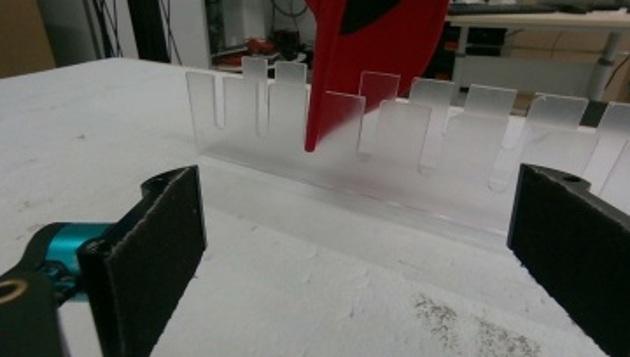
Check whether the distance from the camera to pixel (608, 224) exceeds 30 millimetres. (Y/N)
Y

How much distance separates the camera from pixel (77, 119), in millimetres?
Roughly 383 millimetres.

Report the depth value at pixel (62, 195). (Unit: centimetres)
25.5 centimetres from the camera.

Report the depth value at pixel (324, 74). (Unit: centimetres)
Around 20.4 centimetres.

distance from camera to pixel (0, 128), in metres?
About 0.362 metres.

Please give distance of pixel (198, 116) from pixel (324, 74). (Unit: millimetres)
approx 128 millimetres

